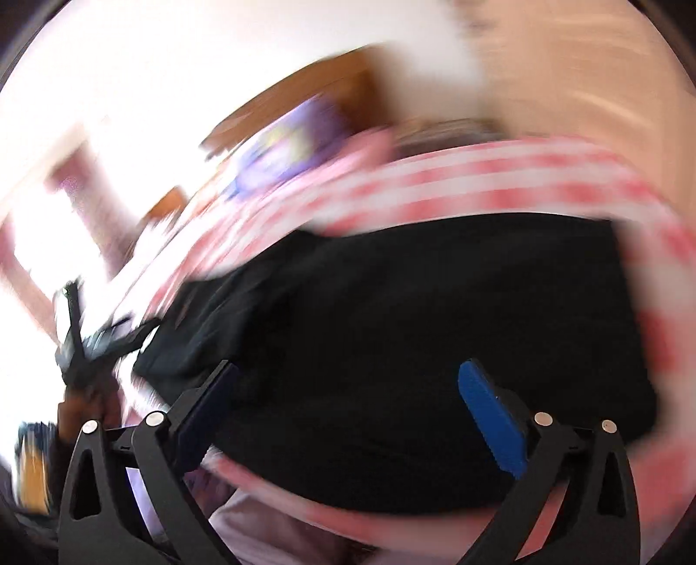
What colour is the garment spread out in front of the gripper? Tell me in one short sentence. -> The garment is black.
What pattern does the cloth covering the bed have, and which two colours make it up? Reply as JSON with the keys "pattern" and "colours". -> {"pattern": "checked", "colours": ["red", "white"]}
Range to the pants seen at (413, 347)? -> Roughly 21.0 cm from the viewpoint.
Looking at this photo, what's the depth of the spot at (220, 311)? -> Maybe 34.1 cm.
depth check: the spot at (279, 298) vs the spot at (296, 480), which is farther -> the spot at (279, 298)
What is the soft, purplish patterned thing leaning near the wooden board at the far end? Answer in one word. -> Pillow
